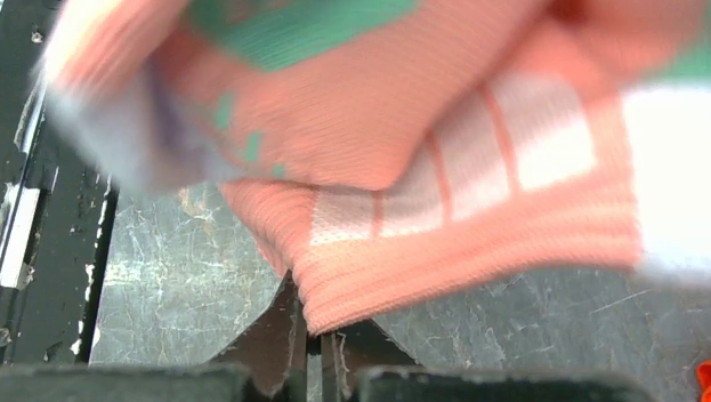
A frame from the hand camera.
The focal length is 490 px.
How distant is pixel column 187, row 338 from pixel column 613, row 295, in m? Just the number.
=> 0.27
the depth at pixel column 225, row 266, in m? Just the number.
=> 0.31
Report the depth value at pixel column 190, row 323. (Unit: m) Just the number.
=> 0.30
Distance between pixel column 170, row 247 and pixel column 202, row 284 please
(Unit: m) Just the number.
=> 0.03
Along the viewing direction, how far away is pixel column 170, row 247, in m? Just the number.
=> 0.32
